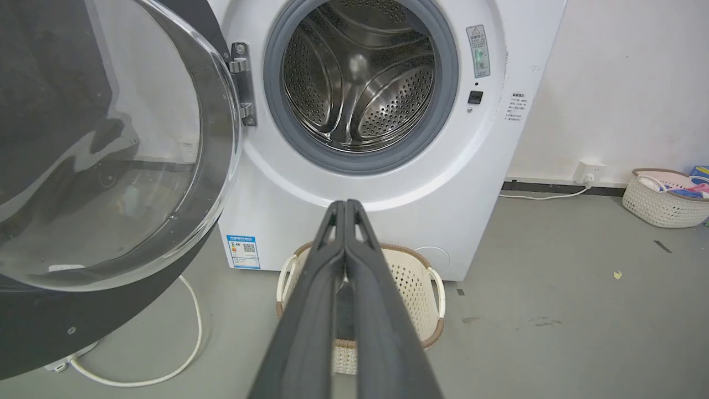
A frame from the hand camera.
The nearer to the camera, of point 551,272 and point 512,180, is point 551,272.
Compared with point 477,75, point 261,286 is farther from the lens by 23 centimetres.
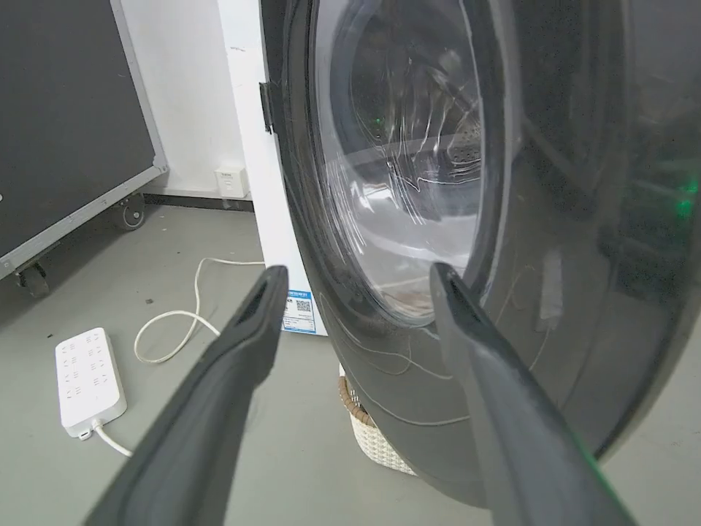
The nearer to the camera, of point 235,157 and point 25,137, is point 25,137.
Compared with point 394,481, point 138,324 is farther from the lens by 32 centimetres.
